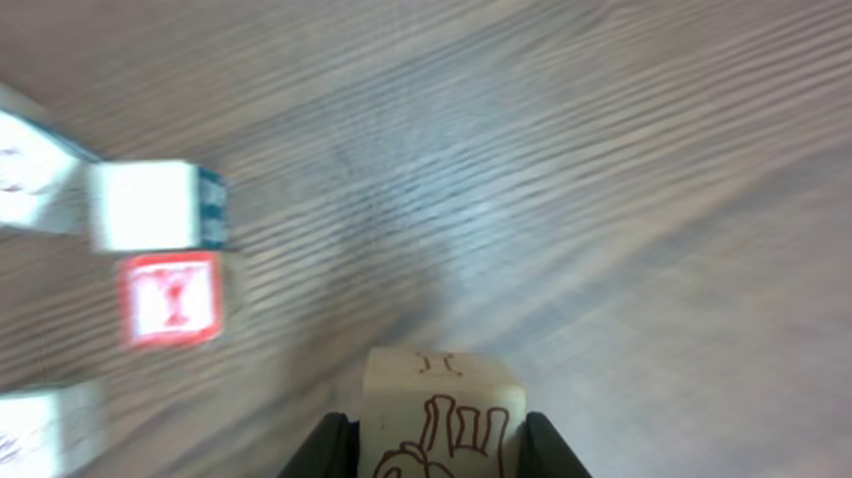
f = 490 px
**will need to grip the white cube seen at (159, 199), how wide is it
[millimetres]**
33 millimetres

**Where along the depth axis is the elephant cube seen at (444, 398), counting from the camera in millimetres?**
83 millimetres

